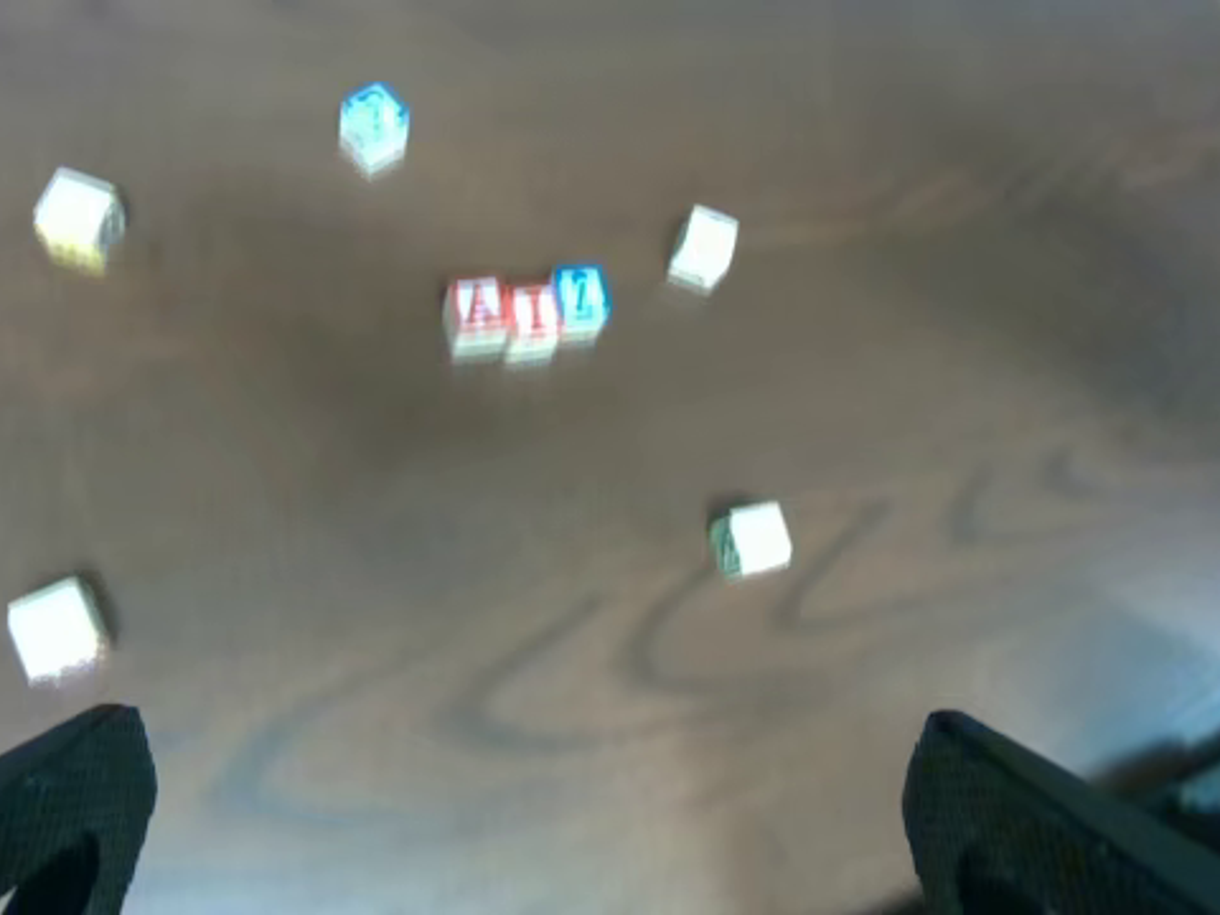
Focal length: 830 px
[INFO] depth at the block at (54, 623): 0.36 m
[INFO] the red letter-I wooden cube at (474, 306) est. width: 0.04 m
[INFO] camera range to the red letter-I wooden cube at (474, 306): 0.45 m
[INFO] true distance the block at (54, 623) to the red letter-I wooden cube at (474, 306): 0.25 m
